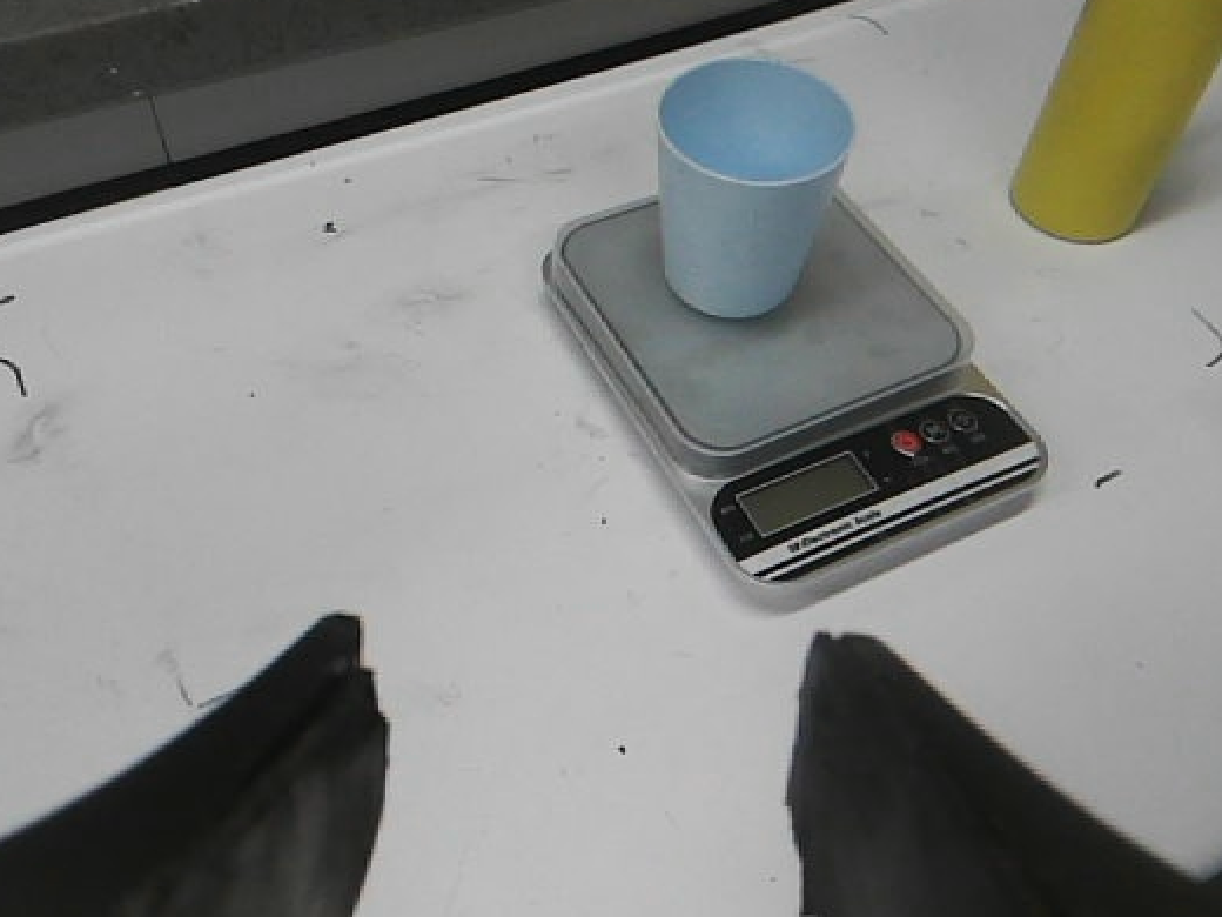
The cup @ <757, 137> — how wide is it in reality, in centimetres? roughly 6.5 cm
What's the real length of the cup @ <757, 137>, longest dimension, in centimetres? close to 10.1 cm
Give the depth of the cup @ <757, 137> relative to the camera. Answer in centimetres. Approximately 47.4 cm.
